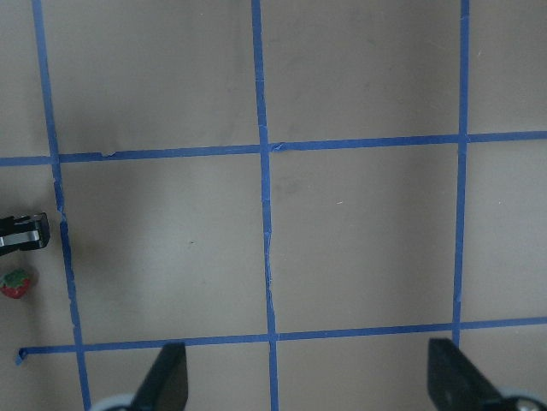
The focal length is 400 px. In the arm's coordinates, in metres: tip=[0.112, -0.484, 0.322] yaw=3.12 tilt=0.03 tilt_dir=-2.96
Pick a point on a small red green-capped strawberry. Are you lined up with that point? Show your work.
Small red green-capped strawberry: at (14, 282)
Going straight down, the gripper lands at: (278, 228)
Offset right in the picture ≈ -0.313 m
Offset up in the picture ≈ -0.053 m
Picture right, in the arm's axes = (cos(yaw), sin(yaw)) = (cos(3.12), sin(3.12)) = (-1.000, 0.022)
Picture up, in the arm's axes = (-sin(yaw), cos(yaw)) = (-0.022, -1.000)
Move = offset right · picture right + offset up · picture up = -0.313 · (-1.000, 0.022) + (-0.053) · (-0.022, -1.000) = (0.314, 0.046) m
Target = tip + move = (0.112, -0.484) + (0.314, 0.046) = (0.426, -0.438) m
Length of the move = √(0.314² + 0.046²) = 0.317 m
Lined up (within 0.02 m)? 0.317 ≥ 0.02, so no
